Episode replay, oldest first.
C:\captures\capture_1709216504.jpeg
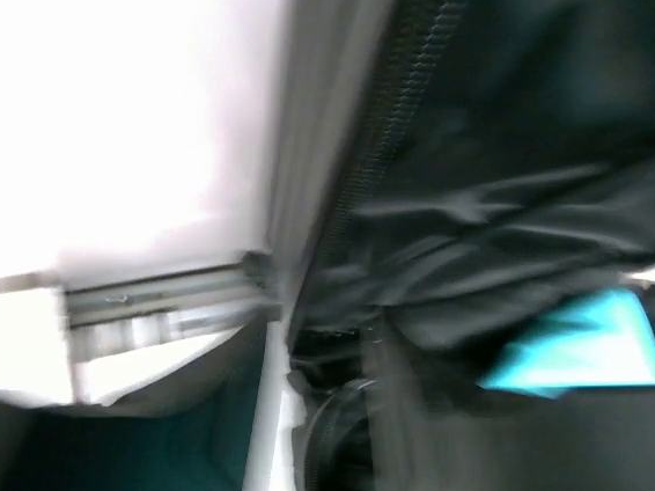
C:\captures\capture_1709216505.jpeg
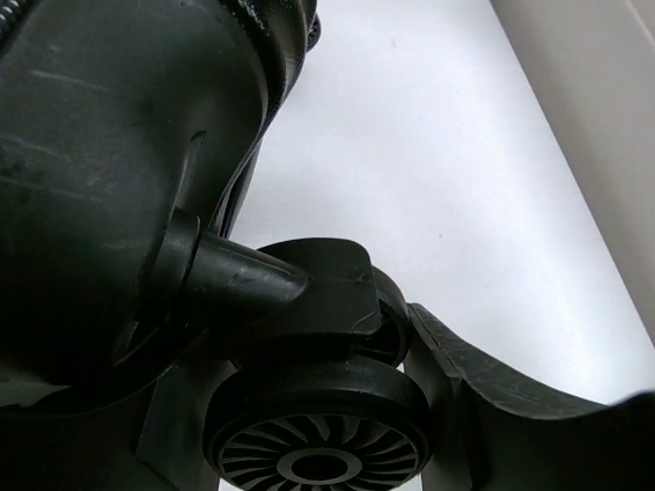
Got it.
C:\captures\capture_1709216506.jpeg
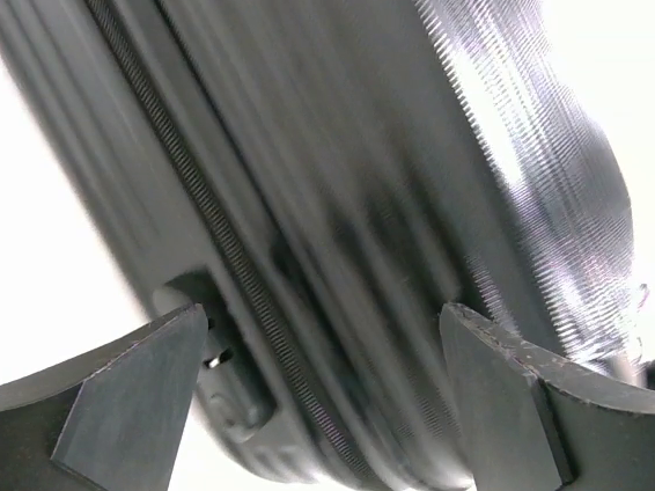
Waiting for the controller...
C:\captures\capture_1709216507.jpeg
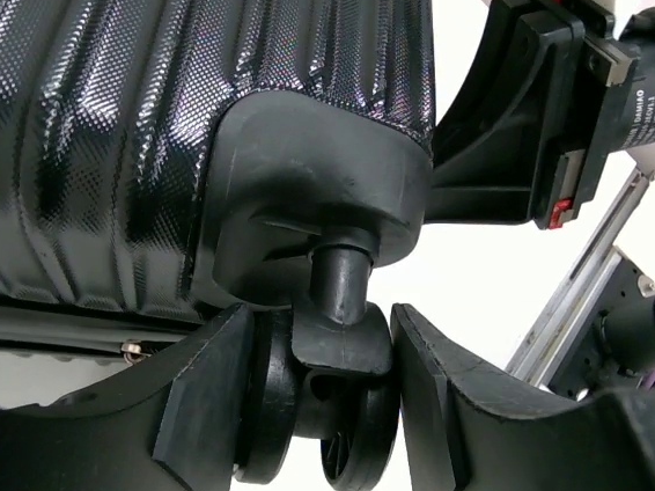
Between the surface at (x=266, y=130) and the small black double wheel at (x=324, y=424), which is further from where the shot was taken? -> the surface at (x=266, y=130)
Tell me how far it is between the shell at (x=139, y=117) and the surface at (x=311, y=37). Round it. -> ~6 cm
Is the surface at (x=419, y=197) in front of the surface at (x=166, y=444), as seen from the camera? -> no
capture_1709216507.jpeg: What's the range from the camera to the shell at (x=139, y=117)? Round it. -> ~14 cm
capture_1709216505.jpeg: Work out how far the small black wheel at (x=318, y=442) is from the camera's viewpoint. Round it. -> ~10 cm
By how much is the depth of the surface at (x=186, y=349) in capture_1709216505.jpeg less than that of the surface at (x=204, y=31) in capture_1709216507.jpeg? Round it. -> 5 cm
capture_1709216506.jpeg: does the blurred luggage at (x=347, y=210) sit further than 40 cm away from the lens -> no
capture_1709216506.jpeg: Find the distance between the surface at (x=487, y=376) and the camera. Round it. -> ~10 cm
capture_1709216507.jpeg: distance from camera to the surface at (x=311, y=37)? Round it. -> ~16 cm
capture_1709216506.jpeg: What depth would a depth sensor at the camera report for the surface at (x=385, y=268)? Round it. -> ~15 cm
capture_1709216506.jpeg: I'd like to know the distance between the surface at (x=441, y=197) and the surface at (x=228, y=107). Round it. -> ~8 cm
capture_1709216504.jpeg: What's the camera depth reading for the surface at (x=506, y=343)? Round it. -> ~34 cm
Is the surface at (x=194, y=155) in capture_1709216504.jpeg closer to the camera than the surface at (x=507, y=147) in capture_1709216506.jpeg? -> no
